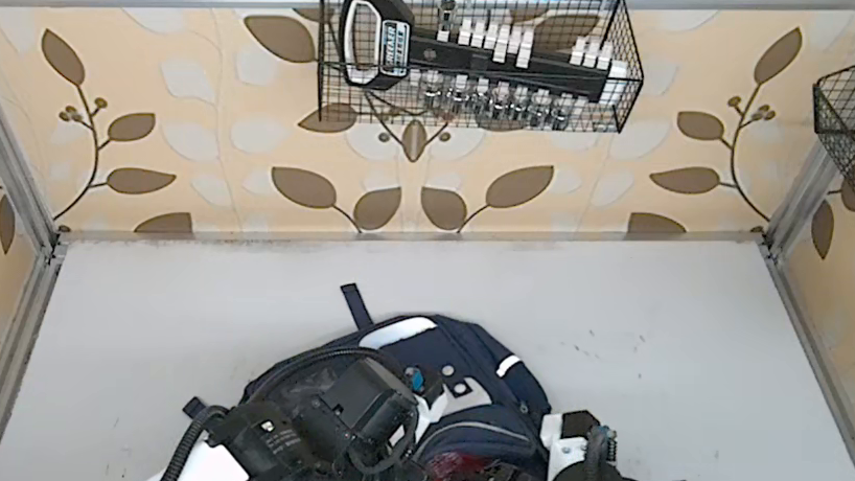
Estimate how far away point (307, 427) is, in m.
0.596
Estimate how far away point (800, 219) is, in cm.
120.3
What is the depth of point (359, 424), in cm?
58.2
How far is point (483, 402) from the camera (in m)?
0.941
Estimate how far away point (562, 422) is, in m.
0.725
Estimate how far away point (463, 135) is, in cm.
112.5
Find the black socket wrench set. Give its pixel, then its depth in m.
(445, 58), 0.865 m
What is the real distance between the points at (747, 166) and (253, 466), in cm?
96.7
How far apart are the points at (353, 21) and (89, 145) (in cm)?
48.9
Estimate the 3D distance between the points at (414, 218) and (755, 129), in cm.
51.1
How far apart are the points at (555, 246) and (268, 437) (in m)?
0.800
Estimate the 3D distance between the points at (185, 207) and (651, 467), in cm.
78.0
